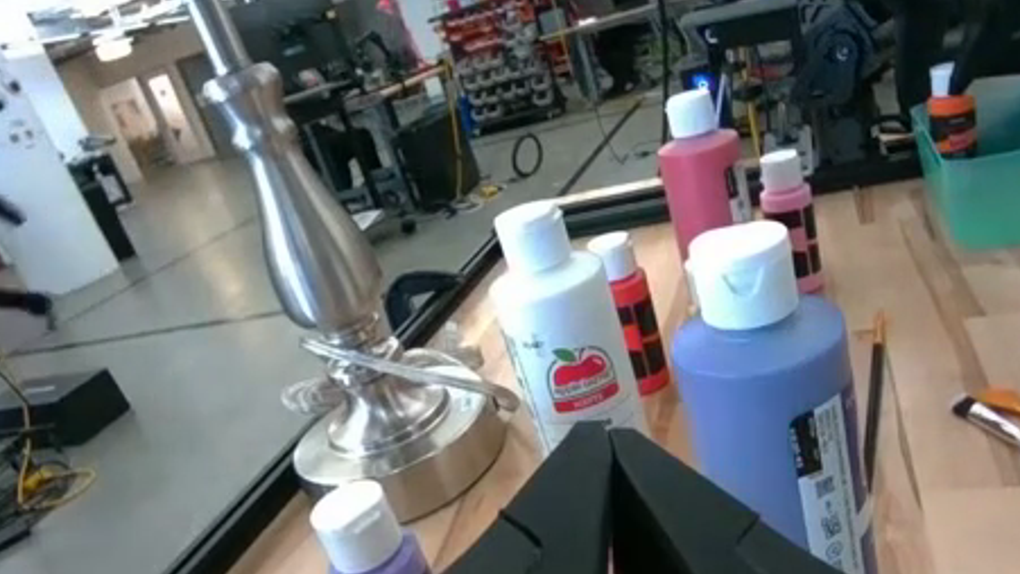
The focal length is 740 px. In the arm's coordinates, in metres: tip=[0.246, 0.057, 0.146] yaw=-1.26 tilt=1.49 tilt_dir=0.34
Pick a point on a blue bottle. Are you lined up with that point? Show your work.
Blue bottle: pixel (772, 403)
Going straight down, the gripper lands: below the picture
Error right in the picture ≈ 0.040 m
Error up in the picture ≈ 0.088 m
Picture right, in the arm's axes = (cos(yaw), sin(yaw)) = (cos(-1.26), sin(-1.26)) = (0.306, -0.952)
Picture up, in the arm's axes = (-sin(yaw), cos(yaw)) = (0.952, 0.306)
Move = error right × picture right + error up × picture up = 0.040 × (0.306, -0.952) + 0.088 × (0.952, 0.306) = (0.096, -0.011) m
Goal = tip + move = (0.246, 0.057) + (0.096, -0.011) = (0.342, 0.046) m
Distance to move = √(0.096² + (-0.011)²) = 0.097 m
Lined up (within 0.02 m)? 0.097 ≥ 0.02, so no
